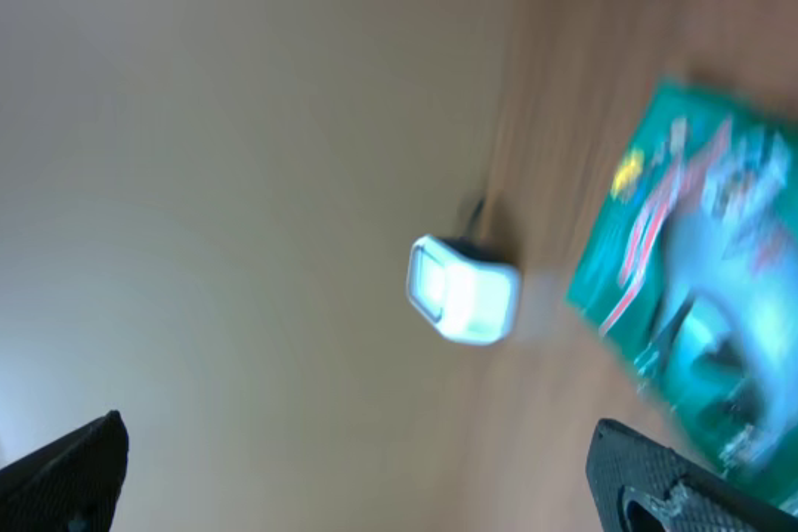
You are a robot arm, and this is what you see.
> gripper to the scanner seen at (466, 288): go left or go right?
Right.
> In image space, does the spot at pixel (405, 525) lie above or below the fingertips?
Below.
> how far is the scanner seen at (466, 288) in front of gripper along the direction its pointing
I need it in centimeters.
Roughly 37.9 cm.
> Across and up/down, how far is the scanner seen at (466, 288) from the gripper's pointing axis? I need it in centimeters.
Right: 11.2 cm, down: 16.2 cm.
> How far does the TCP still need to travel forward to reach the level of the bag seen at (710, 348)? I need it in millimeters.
Roughly 99 mm.
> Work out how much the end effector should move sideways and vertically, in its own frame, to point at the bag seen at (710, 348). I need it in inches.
Right: 5.9 in, down: 1.8 in.
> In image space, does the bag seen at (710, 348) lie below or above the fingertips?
Above.
